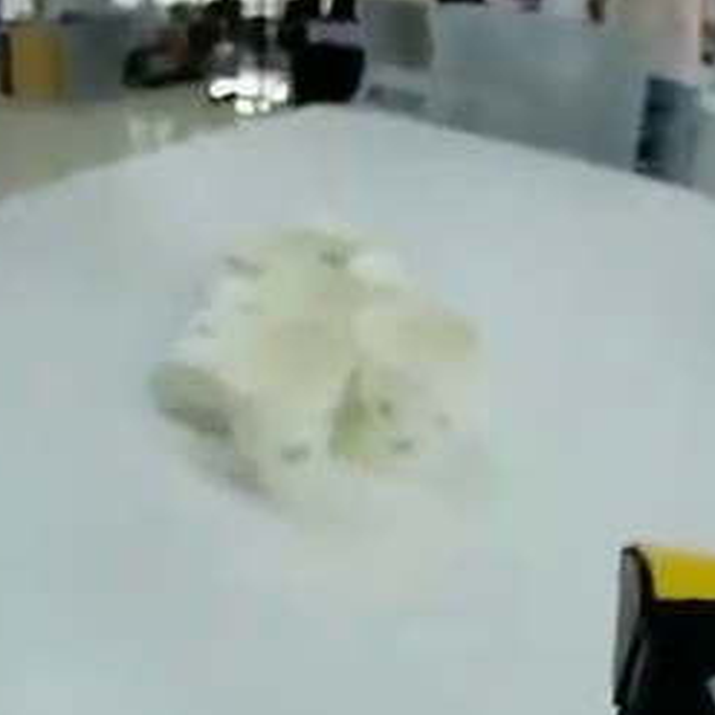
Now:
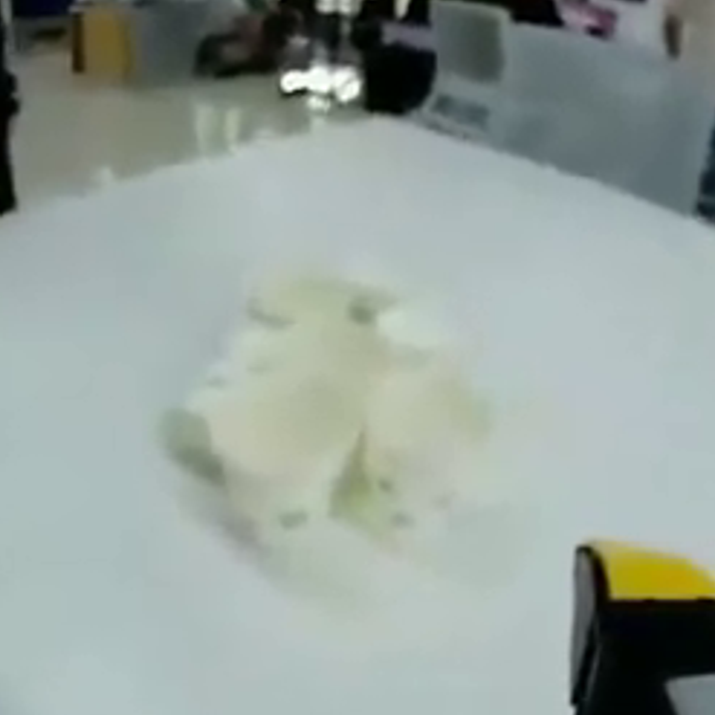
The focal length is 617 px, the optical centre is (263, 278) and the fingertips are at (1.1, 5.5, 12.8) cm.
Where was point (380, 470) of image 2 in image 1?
[378, 393]
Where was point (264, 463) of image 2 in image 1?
[263, 397]
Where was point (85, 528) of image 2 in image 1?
[82, 488]
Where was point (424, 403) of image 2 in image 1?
[410, 329]
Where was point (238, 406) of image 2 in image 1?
[232, 346]
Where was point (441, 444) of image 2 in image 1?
[434, 369]
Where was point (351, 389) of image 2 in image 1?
[339, 322]
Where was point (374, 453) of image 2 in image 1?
[371, 377]
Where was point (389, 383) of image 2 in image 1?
[374, 315]
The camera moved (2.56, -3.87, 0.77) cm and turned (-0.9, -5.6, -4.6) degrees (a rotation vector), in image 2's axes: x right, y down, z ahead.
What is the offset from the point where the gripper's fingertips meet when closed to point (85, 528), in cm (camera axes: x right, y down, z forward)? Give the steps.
Same point in image 1: (82, 488)
Lens distortion: too large to triangulate
Depth ≈ 33.4 cm
Right of the camera ≈ -10.6 cm
Down from the camera ≈ 14.8 cm
From the fingertips = (right, down, depth) − fingertips = (-10.6, 14.8, 33.4) − (1.1, 5.5, 12.8) = (-11.7, 9.3, 20.6) cm
Would the fingertips close on that exact spot? no
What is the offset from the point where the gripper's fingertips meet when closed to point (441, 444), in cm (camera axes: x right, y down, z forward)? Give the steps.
Same point in image 1: (434, 369)
Lens distortion: too large to triangulate
Depth ≈ 29.9 cm
Right of the camera ≈ 9.1 cm
Down from the camera ≈ 8.5 cm
From the fingertips = (right, down, depth) − fingertips = (9.1, 8.5, 29.9) − (1.1, 5.5, 12.8) = (8.0, 3.0, 17.1) cm
Would the fingertips close on that exact spot? no
